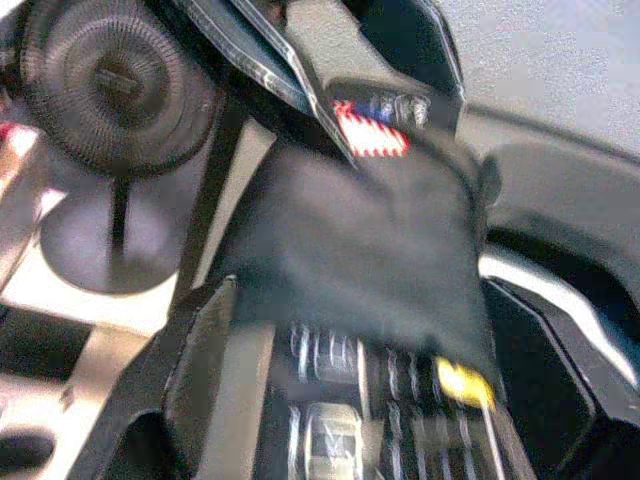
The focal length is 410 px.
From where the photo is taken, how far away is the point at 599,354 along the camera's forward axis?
0.248ft

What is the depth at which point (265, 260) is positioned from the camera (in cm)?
16.4

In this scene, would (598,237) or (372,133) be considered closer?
(372,133)

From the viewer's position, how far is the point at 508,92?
0.451 m

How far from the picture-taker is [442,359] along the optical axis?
13.6 centimetres

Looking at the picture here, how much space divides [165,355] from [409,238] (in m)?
0.122

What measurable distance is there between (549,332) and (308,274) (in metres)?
0.090

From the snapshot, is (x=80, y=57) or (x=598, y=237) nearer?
(x=598, y=237)

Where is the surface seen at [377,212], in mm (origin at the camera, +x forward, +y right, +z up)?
(183, 27, 10)

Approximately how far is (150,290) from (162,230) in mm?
153

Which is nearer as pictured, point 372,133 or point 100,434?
point 100,434

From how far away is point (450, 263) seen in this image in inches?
6.66

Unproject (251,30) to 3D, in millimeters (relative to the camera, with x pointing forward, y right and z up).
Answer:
(103, -17, 52)

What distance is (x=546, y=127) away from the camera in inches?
12.22

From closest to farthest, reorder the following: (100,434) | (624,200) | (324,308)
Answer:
1. (100,434)
2. (324,308)
3. (624,200)

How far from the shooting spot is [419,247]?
0.172 m

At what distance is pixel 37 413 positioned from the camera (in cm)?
67.6

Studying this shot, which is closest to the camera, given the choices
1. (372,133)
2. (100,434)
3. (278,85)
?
(100,434)

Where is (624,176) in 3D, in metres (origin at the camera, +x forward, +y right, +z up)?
(0.318, 0.243, 0.045)

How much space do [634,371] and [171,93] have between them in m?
0.688

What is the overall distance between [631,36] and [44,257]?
99.8cm

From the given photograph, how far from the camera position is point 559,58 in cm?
42.5

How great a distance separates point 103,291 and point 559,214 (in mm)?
817
